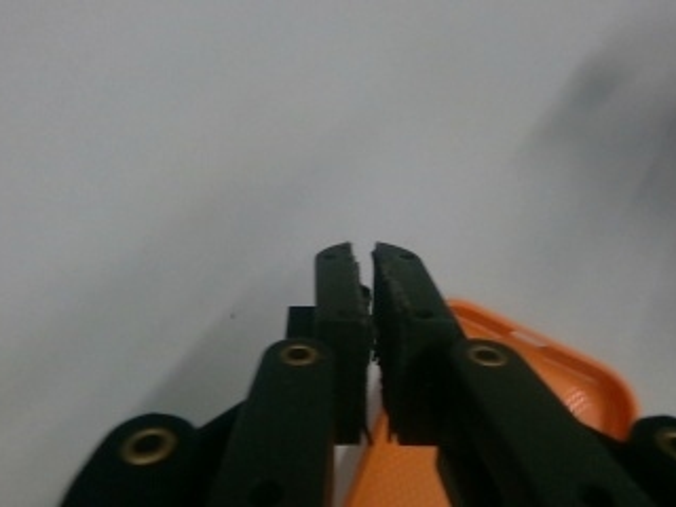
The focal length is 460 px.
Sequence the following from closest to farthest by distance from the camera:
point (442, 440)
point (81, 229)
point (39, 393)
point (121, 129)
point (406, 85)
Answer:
1. point (442, 440)
2. point (39, 393)
3. point (81, 229)
4. point (121, 129)
5. point (406, 85)

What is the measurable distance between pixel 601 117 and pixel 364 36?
0.388 ft

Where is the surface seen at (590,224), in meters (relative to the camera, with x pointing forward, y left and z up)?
(0.188, -0.102, 0.012)

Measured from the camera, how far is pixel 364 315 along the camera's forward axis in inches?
3.09

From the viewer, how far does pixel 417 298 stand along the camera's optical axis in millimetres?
83

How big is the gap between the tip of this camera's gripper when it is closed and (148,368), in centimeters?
7.9

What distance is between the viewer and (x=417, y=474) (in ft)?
0.45

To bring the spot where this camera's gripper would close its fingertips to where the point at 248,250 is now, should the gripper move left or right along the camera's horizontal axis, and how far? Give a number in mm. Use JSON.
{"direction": "left", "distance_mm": 39}

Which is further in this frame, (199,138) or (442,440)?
(199,138)

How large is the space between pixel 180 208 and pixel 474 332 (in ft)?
0.38

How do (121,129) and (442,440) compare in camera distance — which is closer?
(442,440)

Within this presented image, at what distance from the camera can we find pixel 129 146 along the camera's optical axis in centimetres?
18.4

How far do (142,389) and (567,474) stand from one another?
0.13 m

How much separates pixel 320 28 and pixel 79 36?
0.11 m

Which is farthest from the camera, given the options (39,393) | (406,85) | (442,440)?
(406,85)

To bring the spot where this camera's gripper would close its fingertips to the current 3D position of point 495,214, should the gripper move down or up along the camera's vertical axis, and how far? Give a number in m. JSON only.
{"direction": "up", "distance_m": 0.023}

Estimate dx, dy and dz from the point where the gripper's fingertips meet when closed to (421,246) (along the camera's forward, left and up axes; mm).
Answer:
(61, -26, 10)

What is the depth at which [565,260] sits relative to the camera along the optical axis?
0.585 feet

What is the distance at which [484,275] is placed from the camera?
0.17 meters

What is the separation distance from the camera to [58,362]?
14.3 centimetres

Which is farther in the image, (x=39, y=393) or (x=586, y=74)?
(x=586, y=74)

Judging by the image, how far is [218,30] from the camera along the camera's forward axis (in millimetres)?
220

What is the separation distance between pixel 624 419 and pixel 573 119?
0.437 ft

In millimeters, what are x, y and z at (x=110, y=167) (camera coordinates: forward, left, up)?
(179, 90, 34)

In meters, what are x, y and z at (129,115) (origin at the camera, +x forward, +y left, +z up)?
(0.192, 0.089, 0.059)

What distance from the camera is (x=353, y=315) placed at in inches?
3.06

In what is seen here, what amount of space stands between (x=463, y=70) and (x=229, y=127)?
0.12m
